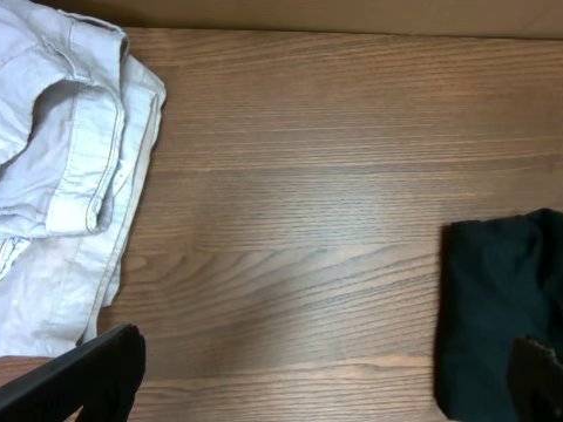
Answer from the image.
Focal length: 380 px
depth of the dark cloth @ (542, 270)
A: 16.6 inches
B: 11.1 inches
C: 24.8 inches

A

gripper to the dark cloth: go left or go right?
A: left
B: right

B

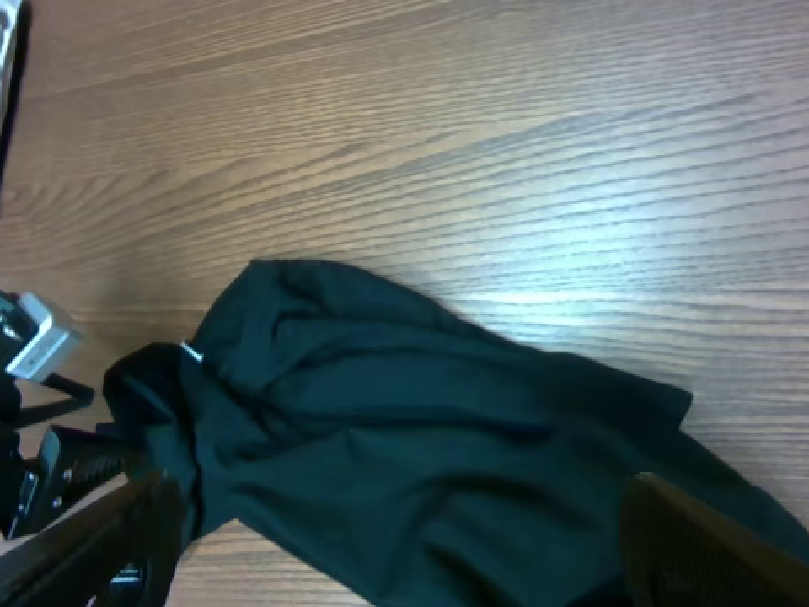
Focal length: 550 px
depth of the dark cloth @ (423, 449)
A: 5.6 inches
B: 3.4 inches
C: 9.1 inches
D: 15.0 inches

D

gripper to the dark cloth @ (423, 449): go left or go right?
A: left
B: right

B

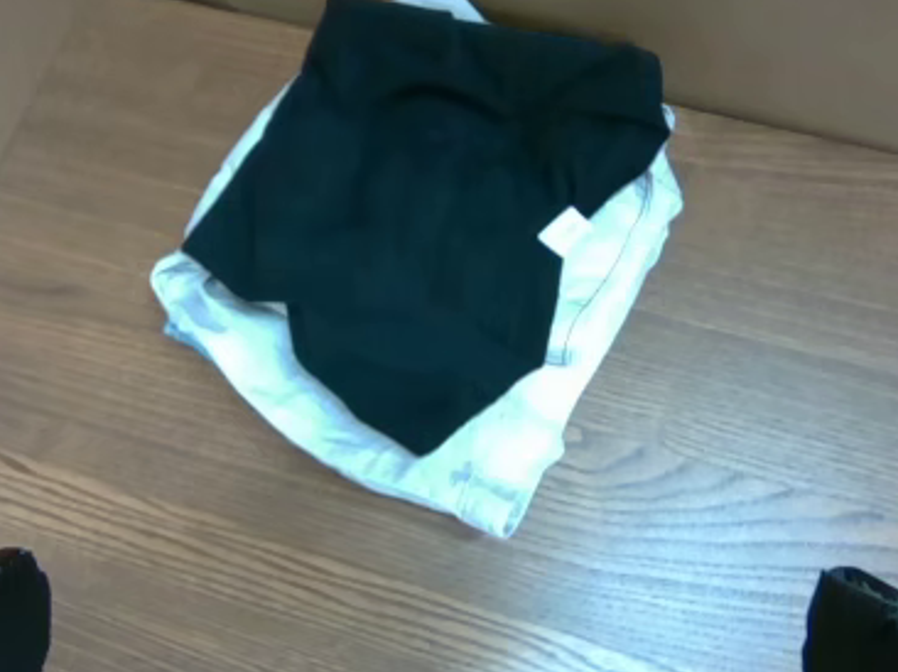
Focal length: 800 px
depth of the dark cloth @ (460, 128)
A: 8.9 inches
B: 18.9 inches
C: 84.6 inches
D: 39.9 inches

B

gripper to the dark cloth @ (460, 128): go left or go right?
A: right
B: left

A

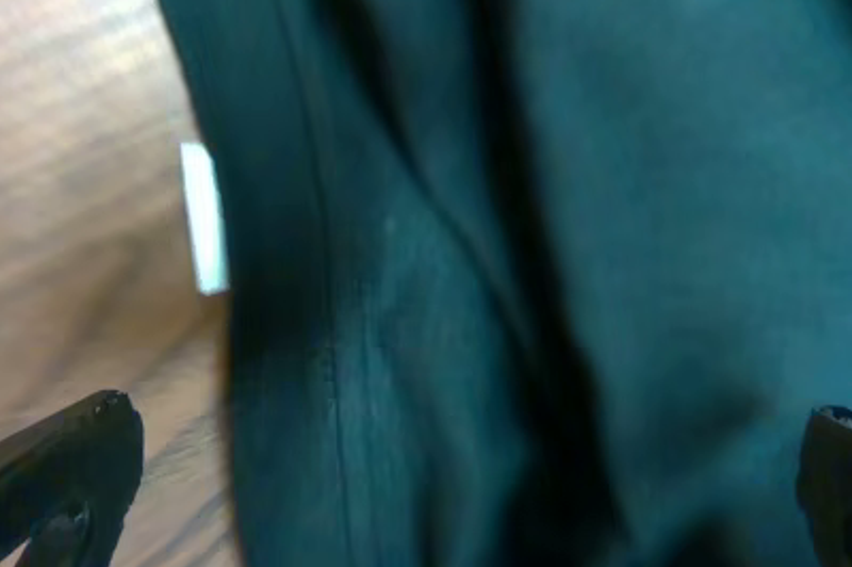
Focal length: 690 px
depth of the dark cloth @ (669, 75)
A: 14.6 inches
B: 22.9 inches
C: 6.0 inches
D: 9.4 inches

C

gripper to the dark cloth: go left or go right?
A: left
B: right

B

